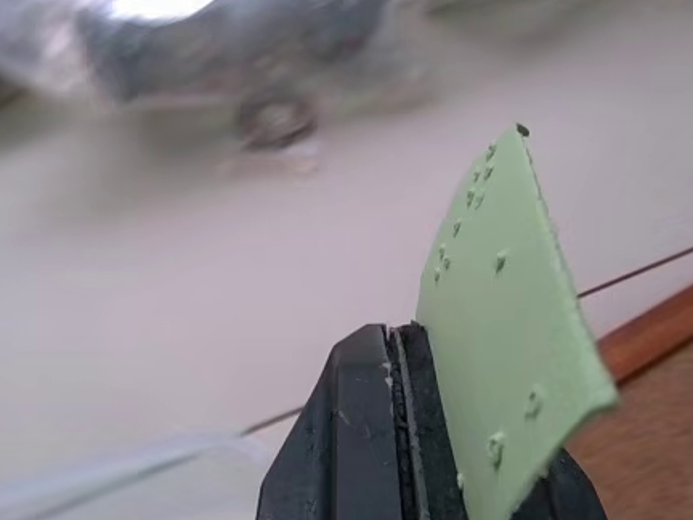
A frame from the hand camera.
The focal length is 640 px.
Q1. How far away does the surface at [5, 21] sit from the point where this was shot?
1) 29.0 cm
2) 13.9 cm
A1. 1

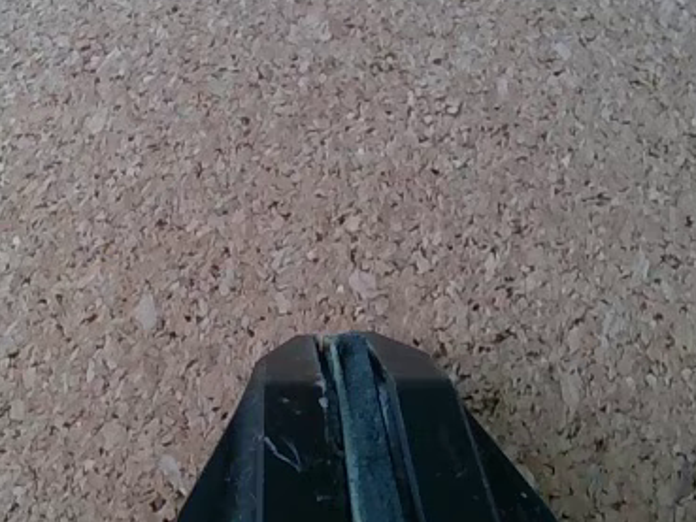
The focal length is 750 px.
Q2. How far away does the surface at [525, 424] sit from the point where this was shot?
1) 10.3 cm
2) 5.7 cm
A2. 1

